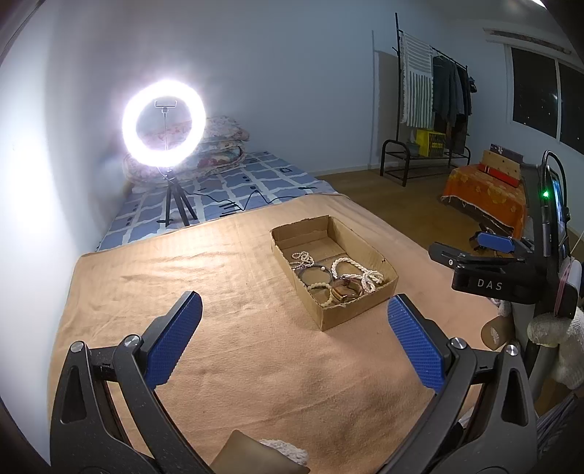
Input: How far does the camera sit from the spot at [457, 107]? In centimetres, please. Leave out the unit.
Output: 154.6
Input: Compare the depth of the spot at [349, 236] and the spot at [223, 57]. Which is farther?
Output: spot at [223, 57]
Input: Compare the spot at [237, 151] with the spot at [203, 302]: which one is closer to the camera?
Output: spot at [203, 302]
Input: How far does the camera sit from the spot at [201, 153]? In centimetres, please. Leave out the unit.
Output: 113.2
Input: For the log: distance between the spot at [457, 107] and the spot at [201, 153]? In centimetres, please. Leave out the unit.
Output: 235.2
